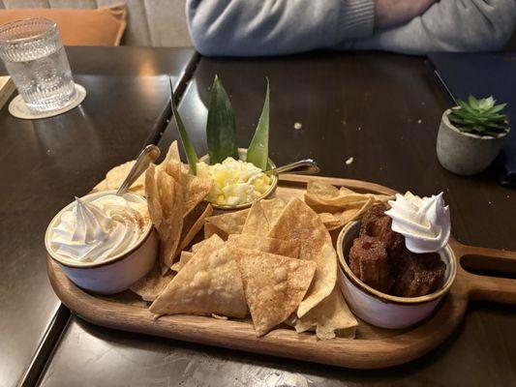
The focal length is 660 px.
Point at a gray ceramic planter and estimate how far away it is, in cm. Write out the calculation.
Pixel: (466, 148)
Edges: (438, 141), (496, 156)
Apparent size = √((496 - 438)² + (156 - 141)²) = 60 px
True size ≈ 6.4 cm
Distance from the camera = focal length · true size / apparent size = 660 · 6.4 / 60 = 70.4 cm
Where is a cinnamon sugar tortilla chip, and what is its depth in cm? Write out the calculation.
Pixel: (310, 249)
Edges: (292, 198), (324, 297)
Apparent size = √((324 - 292)² + (297 - 198)²) = 104 px
True size ≈ 9.3 cm
Distance from the camera = focal length · true size / apparent size = 660 · 9.3 / 104 = 59.0 cm
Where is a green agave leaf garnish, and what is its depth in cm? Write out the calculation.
Pixel: (184, 134)
Edges: (168, 78), (196, 173)
Apparent size = √((196 - 168)² + (173 - 78)²) = 99 px
True size ≈ 9.8 cm
Distance from the camera = focal length · true size / apparent size = 660 · 9.8 / 99 = 65.3 cm
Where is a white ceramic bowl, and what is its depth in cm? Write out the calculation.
Pixel: (385, 302)
Edges: (339, 273), (435, 308)
Apparent size = √((435 - 339)² + (308 - 273)²) = 102 px
True size ≈ 8.2 cm
Distance from the camera = focal length · true size / apparent size = 660 · 8.2 / 102 = 53.1 cm
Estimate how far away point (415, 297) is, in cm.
52.0
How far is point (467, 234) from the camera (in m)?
0.650
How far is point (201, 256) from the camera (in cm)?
56.4
